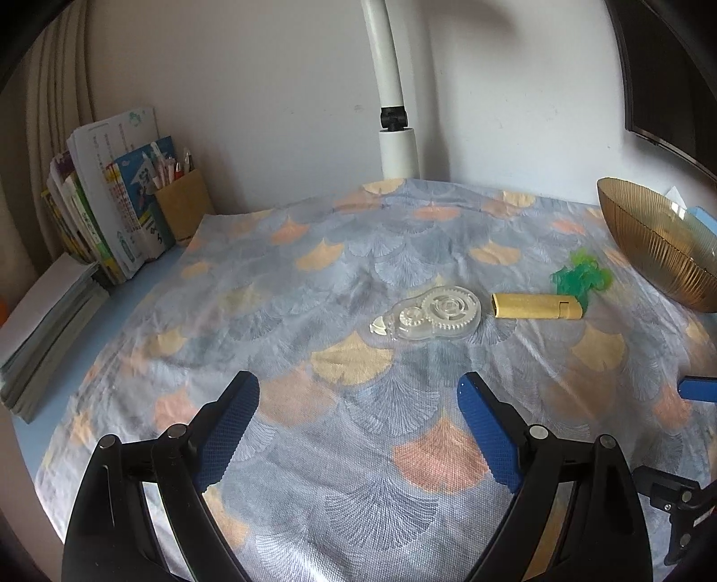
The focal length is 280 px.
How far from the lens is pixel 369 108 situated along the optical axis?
1.097 feet

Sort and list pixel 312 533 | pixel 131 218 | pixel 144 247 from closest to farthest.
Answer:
1. pixel 312 533
2. pixel 131 218
3. pixel 144 247

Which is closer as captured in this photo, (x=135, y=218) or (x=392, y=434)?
(x=392, y=434)

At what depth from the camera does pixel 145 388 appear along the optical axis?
18.2cm

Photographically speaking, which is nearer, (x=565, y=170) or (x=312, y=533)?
(x=312, y=533)

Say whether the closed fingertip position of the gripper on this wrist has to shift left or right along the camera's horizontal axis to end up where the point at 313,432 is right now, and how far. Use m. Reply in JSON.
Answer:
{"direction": "left", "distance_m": 0.024}

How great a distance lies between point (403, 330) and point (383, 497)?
0.109 metres

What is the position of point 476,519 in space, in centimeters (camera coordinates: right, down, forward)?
(5.8, 10.7, 9.1)

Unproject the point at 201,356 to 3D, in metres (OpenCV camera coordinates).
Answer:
(-0.132, 0.049, 0.206)

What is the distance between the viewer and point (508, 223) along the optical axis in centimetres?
29.6

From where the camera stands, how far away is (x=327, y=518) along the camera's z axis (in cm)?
10.5

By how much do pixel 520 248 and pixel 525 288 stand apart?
71mm

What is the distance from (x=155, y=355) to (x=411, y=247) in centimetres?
27.6

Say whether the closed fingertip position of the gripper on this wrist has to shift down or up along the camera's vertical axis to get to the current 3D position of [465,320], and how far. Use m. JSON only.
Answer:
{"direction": "up", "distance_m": 0.020}

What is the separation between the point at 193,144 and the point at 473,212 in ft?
1.647

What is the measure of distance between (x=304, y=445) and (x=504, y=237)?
284mm

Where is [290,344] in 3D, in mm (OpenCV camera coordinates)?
(-50, 34, 204)

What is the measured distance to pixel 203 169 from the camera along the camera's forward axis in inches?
16.99

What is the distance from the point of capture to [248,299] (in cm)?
25.9

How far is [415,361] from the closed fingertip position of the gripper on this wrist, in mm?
60

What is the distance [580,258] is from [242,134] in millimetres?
513

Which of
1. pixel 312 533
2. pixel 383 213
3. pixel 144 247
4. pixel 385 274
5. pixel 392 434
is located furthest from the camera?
pixel 144 247

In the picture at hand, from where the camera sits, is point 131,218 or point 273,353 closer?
point 273,353

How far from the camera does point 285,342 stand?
8.10 inches

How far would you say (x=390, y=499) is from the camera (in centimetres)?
11.0

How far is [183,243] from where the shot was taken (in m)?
0.422

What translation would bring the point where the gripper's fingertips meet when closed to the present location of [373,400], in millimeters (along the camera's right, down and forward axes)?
(11, 26, 28)
